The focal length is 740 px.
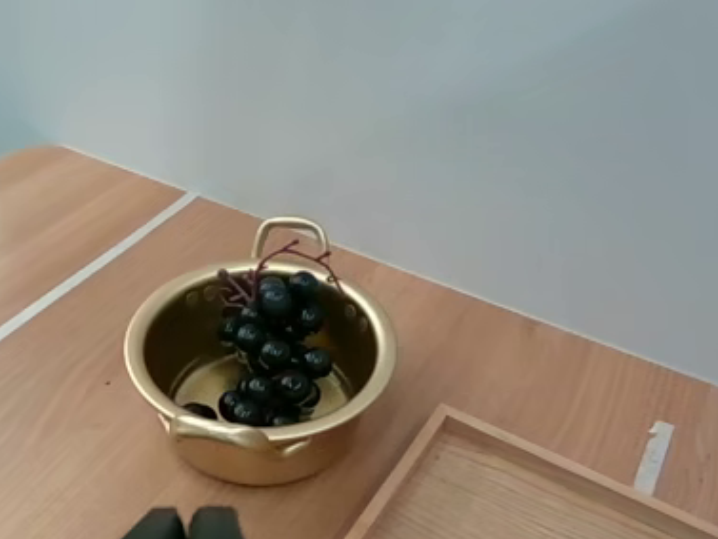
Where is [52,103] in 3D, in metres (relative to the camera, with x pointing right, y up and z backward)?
(-0.319, 0.173, -0.756)

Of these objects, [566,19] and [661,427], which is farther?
[661,427]

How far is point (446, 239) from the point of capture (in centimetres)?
60.7

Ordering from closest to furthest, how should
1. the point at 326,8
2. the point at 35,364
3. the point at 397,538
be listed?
the point at 397,538
the point at 35,364
the point at 326,8

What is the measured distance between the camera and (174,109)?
2.222 feet

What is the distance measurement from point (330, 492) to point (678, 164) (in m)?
0.298

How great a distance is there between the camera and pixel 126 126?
720 millimetres

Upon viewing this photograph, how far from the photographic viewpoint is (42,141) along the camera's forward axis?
798mm

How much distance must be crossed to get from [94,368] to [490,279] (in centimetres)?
31.4

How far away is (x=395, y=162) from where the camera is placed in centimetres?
59.2

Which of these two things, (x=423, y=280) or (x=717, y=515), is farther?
(x=423, y=280)

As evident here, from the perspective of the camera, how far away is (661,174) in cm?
50.1

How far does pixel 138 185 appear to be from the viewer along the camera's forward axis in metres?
0.728

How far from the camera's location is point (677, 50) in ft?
1.511

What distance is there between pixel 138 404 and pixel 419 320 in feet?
0.746

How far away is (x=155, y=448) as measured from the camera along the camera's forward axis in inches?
18.21

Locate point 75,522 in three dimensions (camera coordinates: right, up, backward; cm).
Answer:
(-16.7, -14.9, -41.1)

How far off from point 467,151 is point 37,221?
393 millimetres

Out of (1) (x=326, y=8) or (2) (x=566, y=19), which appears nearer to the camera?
(2) (x=566, y=19)

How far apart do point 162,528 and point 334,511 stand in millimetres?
354

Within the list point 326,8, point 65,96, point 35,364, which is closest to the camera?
point 35,364

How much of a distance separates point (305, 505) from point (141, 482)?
0.337 ft

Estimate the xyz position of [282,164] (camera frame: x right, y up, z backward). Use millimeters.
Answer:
(-67, 90, -649)
